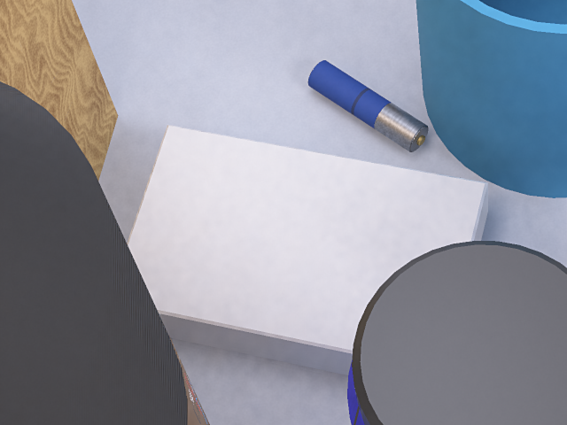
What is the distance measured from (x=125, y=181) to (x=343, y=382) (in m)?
0.105

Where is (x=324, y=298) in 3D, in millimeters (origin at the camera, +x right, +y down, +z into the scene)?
(13, 26, 502)

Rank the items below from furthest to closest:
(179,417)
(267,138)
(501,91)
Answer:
1. (267,138)
2. (501,91)
3. (179,417)

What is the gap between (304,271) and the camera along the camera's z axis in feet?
1.664

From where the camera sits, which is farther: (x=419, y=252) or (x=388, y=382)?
(x=419, y=252)

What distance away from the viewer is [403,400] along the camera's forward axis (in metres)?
0.347

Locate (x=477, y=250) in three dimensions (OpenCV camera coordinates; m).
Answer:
(0.043, 0.008, 0.361)

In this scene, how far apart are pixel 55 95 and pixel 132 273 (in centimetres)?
21.2

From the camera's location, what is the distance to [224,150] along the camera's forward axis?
1.739 ft

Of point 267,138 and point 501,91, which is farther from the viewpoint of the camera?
point 267,138

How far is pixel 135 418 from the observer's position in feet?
0.995

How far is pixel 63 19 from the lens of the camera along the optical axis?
49.9 centimetres

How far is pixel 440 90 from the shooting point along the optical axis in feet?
1.692

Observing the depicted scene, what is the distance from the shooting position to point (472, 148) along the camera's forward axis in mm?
526

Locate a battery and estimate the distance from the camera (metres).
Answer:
(368,105), 0.544 metres

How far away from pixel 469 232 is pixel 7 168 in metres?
0.265

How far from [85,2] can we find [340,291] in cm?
15.9

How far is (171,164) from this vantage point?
0.530 m
